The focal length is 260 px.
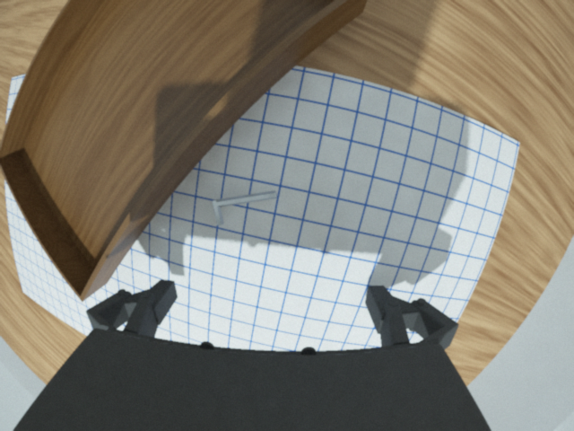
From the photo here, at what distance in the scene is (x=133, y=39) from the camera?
0.107 meters

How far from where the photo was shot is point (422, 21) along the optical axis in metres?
0.097

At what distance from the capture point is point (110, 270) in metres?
0.137

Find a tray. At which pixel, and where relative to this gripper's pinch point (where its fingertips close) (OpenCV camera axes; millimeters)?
(139, 111), offset (-70, -97, -14)

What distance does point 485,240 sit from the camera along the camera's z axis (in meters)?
0.121

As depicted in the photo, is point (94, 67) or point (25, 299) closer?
point (94, 67)

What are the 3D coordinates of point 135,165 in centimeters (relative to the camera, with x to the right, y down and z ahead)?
(-8.3, -2.7, 12.5)

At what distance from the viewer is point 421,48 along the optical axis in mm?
101

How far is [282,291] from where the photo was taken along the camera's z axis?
139 mm

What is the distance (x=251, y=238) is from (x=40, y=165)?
0.173m

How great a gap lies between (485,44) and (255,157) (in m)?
0.146

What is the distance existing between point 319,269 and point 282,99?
8.7 centimetres

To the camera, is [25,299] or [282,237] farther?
[25,299]

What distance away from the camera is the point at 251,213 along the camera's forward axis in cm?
12.9

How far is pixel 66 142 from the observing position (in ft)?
0.413

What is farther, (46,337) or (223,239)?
(46,337)

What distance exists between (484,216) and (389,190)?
2.44 inches

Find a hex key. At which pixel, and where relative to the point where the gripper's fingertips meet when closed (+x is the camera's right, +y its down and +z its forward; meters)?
[239, 200], offset (-0.013, -0.048, -0.007)

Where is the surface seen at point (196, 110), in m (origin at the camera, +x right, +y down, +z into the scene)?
(-0.044, -0.051, 0.116)
